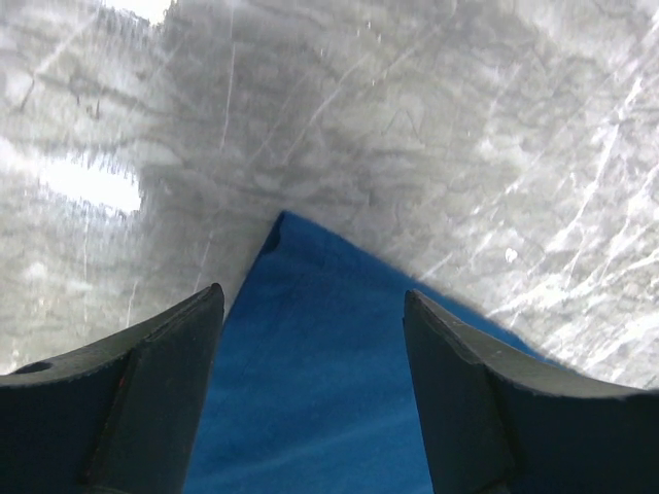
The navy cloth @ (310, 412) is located 93mm from the end effector's fingertips.
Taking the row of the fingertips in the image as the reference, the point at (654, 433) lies below it.
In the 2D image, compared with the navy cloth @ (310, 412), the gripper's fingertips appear higher.
